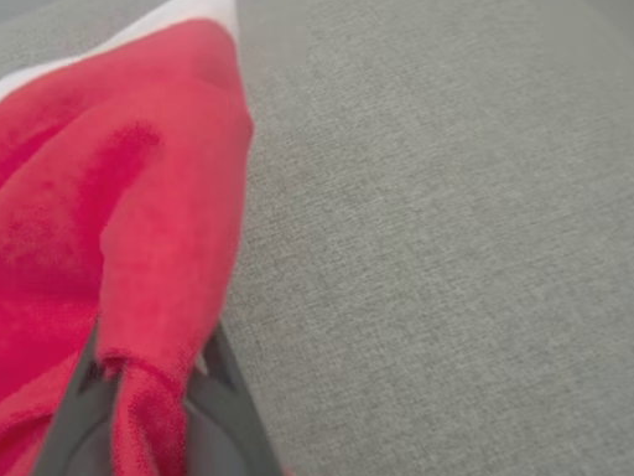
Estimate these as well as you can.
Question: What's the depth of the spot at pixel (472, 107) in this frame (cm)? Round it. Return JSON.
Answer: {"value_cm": 23}

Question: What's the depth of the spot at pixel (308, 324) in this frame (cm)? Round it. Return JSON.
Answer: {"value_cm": 20}

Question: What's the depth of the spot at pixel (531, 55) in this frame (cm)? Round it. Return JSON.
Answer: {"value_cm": 25}

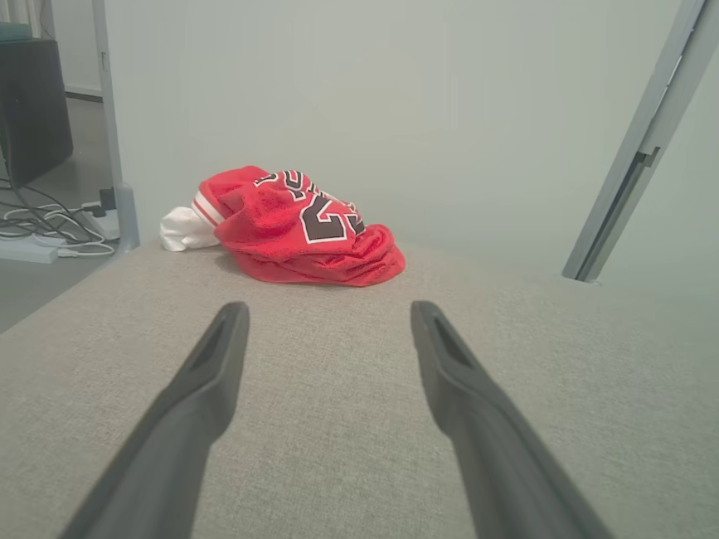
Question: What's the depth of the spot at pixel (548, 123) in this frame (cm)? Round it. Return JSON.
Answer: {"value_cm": 70}

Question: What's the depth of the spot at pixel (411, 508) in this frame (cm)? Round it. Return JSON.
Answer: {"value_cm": 22}

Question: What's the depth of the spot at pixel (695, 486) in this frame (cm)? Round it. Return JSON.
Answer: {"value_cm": 26}

